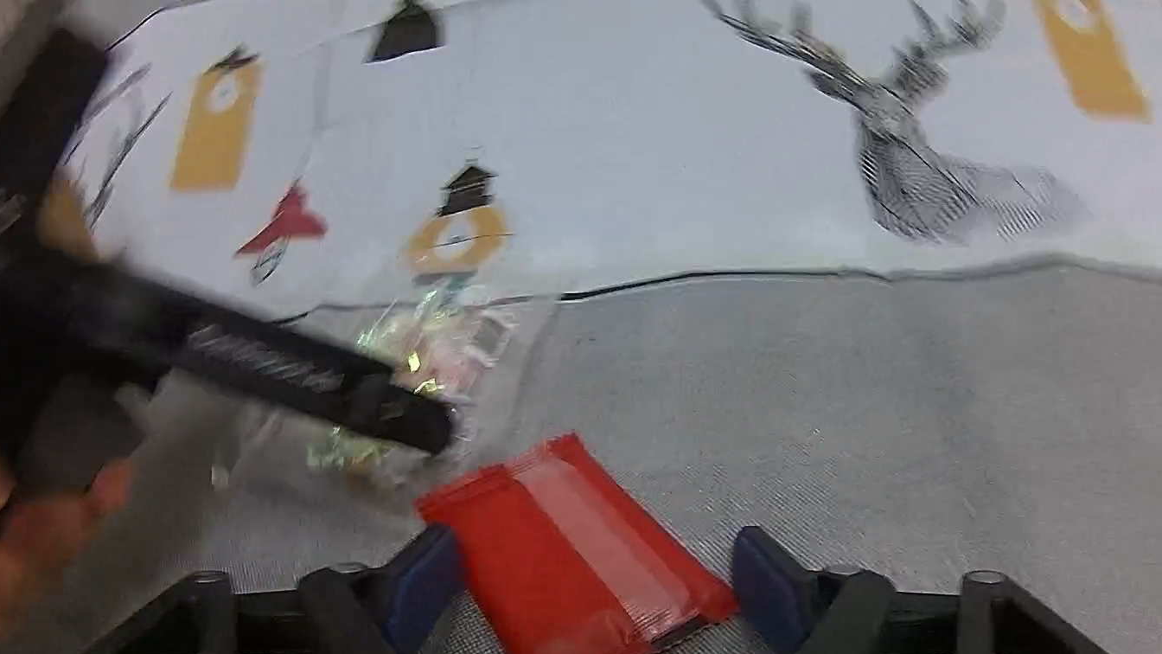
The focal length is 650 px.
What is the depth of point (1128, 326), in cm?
19.7
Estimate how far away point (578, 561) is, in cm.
16.2
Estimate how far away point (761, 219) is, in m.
0.291
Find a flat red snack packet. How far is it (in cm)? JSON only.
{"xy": [581, 568], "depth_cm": 16.0}
